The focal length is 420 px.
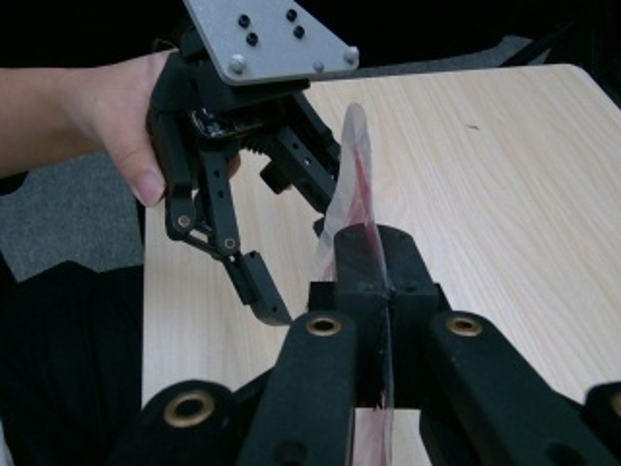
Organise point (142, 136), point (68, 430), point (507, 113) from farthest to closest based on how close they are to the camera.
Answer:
point (507, 113) > point (68, 430) > point (142, 136)

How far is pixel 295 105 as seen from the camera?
8.88 inches

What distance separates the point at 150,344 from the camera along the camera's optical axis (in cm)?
34.6

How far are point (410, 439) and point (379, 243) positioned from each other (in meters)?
0.27

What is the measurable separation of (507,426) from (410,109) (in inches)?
20.05

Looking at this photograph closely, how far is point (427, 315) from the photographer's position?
7.8 centimetres

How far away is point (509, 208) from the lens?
43.3 cm

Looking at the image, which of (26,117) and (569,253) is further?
(569,253)

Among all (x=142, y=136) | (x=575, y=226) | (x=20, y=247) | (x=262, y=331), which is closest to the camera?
(x=142, y=136)

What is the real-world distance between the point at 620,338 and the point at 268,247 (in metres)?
0.33

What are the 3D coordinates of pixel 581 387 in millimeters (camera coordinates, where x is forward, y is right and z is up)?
(332, 222, -126)

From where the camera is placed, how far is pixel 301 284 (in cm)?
37.7

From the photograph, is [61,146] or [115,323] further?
[115,323]

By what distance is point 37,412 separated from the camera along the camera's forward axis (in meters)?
0.37

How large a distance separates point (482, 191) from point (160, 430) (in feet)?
1.46

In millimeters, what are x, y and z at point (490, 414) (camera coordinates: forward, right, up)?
(51, 22, -23)

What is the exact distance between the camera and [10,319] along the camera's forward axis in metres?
0.42

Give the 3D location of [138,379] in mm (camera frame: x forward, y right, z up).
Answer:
(412, -164, -140)

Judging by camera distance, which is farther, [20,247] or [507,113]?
[20,247]

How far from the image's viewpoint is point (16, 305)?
42.7 cm

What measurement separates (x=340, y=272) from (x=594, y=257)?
42.0 centimetres

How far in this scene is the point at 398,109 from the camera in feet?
1.69

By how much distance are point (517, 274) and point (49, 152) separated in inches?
15.34
